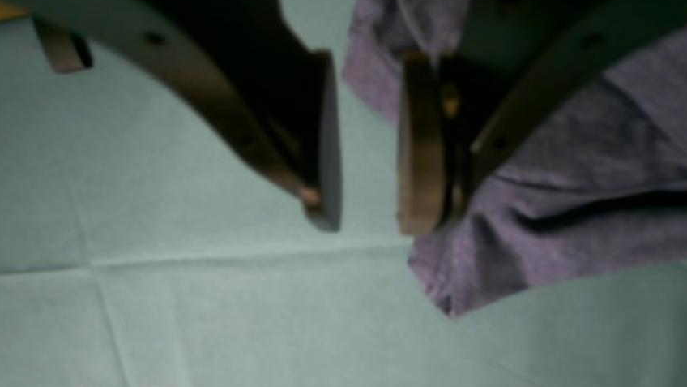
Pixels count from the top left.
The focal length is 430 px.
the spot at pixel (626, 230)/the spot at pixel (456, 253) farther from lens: the spot at pixel (456, 253)
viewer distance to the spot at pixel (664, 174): 203 mm
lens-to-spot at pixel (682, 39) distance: 178 mm
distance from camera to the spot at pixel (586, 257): 223 mm
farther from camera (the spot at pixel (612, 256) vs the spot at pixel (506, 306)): the spot at pixel (506, 306)
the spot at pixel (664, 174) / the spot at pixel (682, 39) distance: 63 mm
